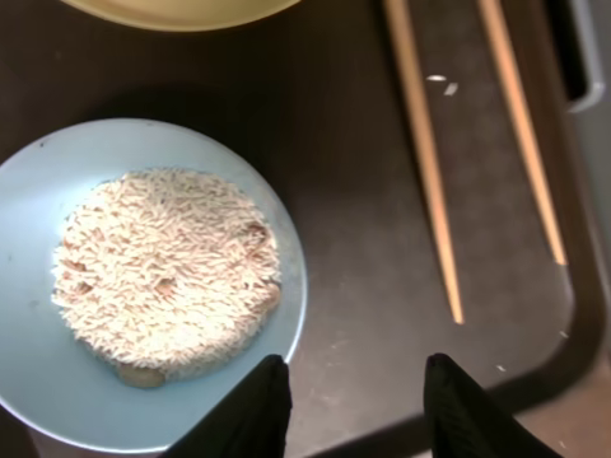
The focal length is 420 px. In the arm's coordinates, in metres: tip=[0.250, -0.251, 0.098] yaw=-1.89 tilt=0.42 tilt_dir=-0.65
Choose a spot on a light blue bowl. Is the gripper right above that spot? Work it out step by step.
Light blue bowl: at (38, 370)
Spot straight below the gripper: (318, 285)
Offset right in the picture ≈ -0.109 m
Offset up in the picture ≈ -0.025 m
Picture right, in the arm's axes = (cos(yaw), sin(yaw)) = (cos(-1.89), sin(-1.89)) = (-0.314, -0.949)
Picture up, in the arm's axes = (-sin(yaw), cos(yaw)) = (0.949, -0.314)
Move = offset right × picture right + offset up × picture up = -0.109 × (-0.314, -0.949) + (-0.025) × (0.949, -0.314) = (0.011, 0.111) m
Goal = tip + move = (0.250, -0.251) + (0.011, 0.111) = (0.261, -0.140) m
Length of the move = √(0.011² + 0.111²) = 0.112 m
Lined up (within 0.02 m)? 0.112 ≥ 0.02, so no
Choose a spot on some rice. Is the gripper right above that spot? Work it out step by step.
Rice: at (168, 275)
Spot straight below the gripper: (318, 285)
Offset right in the picture ≈ -0.065 m
Offset up in the picture ≈ 0.008 m
Picture right, in the arm's axes = (cos(yaw), sin(yaw)) = (cos(-1.89), sin(-1.89)) = (-0.314, -0.949)
Picture up, in the arm's axes = (-sin(yaw), cos(yaw)) = (0.949, -0.314)
Move = offset right × picture right + offset up × picture up = -0.065 × (-0.314, -0.949) + 0.008 × (0.949, -0.314) = (0.028, 0.059) m
Goal = tip + move = (0.250, -0.251) + (0.028, 0.059) = (0.278, -0.192) m
Length of the move = √(0.028² + 0.059²) = 0.065 m
Lined up (within 0.02 m)? 0.065 ≥ 0.02, so no
